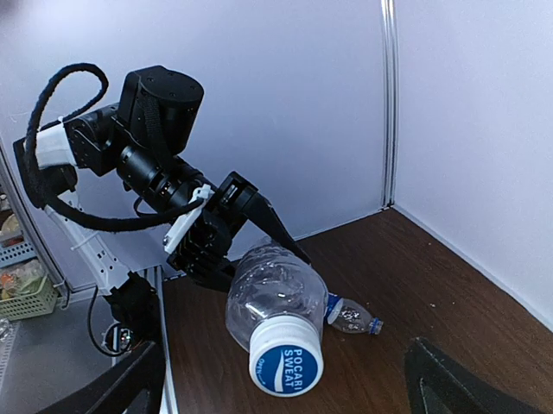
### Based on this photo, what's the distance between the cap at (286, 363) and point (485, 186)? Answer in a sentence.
That's roughly 649 millimetres.

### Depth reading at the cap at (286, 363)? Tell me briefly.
Approximately 106 millimetres.

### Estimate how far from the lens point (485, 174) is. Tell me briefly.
544 millimetres, roughly.

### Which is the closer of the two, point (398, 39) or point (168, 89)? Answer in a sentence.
Point (168, 89) is the nearer one.

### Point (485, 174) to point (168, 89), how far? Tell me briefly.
Close to 640 millimetres.

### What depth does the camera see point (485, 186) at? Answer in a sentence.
Its depth is about 552 millimetres.

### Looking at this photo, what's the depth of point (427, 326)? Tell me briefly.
Maybe 485 millimetres.

